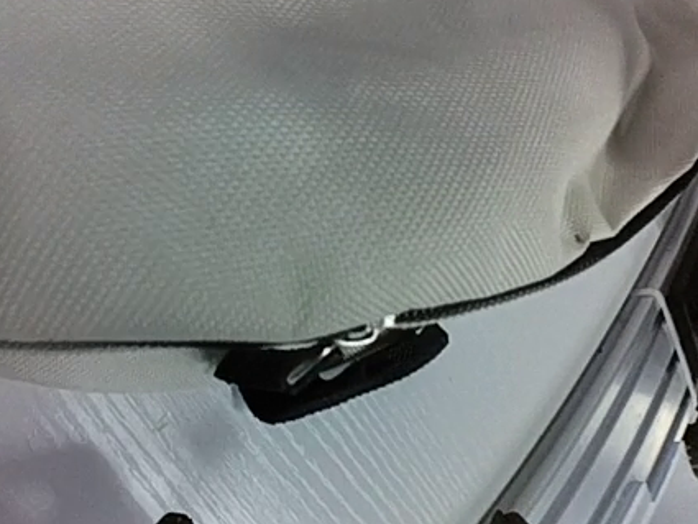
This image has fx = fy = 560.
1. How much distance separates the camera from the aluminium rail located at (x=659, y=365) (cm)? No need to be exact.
About 28 cm.
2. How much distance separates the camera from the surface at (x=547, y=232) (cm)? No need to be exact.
About 9 cm.
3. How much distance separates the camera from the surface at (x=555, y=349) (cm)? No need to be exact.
About 24 cm.
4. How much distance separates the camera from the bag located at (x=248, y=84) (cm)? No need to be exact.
About 7 cm.
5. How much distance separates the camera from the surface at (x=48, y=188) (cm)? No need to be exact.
About 5 cm.
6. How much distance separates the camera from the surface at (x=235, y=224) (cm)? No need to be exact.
About 6 cm.
